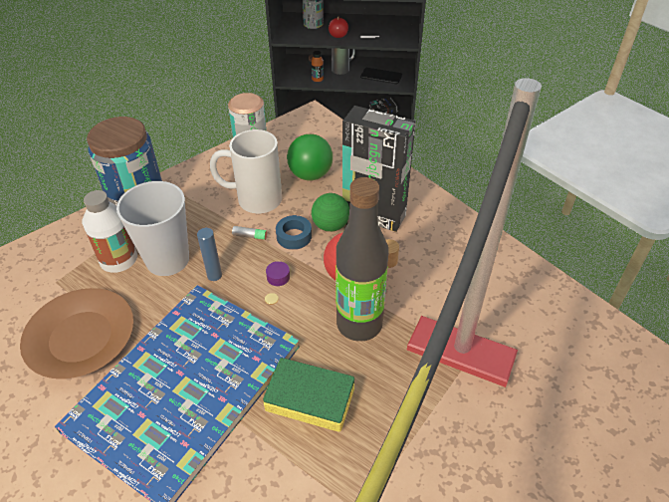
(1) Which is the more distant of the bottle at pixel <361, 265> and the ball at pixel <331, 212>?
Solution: the ball
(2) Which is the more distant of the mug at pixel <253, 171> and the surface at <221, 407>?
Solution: the mug at pixel <253, 171>
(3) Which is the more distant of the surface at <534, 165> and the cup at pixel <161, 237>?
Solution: the surface at <534, 165>
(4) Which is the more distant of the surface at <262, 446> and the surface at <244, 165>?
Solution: the surface at <244, 165>
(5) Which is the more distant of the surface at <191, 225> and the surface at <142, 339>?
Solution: the surface at <191, 225>
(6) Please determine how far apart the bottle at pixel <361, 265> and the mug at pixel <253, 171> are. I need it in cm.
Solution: 28 centimeters
